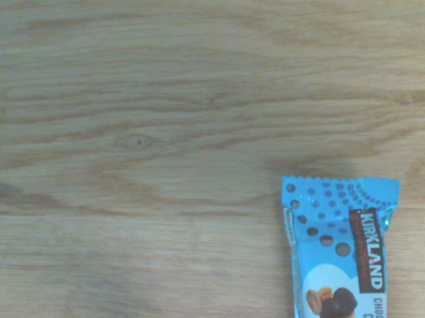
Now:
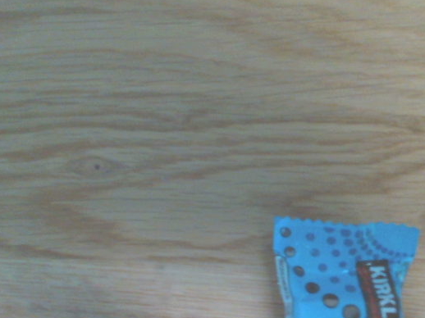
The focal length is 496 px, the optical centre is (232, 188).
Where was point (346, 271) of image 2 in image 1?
[341, 218]
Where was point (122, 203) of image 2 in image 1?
[159, 170]
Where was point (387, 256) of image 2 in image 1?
[375, 205]
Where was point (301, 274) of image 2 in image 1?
[304, 221]
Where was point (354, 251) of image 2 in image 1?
[347, 201]
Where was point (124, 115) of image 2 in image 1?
[159, 100]
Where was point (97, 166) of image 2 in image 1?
[139, 142]
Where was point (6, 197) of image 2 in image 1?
[68, 168]
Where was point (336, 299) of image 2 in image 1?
[331, 239]
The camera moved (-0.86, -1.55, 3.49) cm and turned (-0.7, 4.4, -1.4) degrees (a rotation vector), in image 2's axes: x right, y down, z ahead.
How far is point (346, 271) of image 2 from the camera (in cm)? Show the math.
In image 1: (341, 218)
Lens distortion: small
Corrected for the turn = (341, 218) rotated by (0.7, -4.4, 1.4) degrees = (301, 214)
Shift in y = 214 - 271 = -57 px
Pixels from centre = 214 - 188 = 26 px
Depth = (focal length × move down - pixels from centre × move ahead) / shift = (496 × (-1.55) - 26 × 3.49) / (-57) = (-768.8 - 90.74) / (-57) = -859.54 / (-57) = 15.1 cm
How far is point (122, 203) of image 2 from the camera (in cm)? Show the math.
In image 1: (159, 170)
Lens distortion: small
Corrected for the turn = (159, 170) rotated by (0.7, -4.4, 1.4) degrees = (120, 161)
Shift in y = 161 - 203 = -42 px
Pixels from centre = 161 - 188 = -27 px
Depth = (focal length × move down - pixels from centre × move ahead) / shift = (496 × (-1.55) - (-27) × 3.49) / (-42) = (-768.8 - (-94.23)) / (-42) = -674.57 / (-42) = 16.1 cm
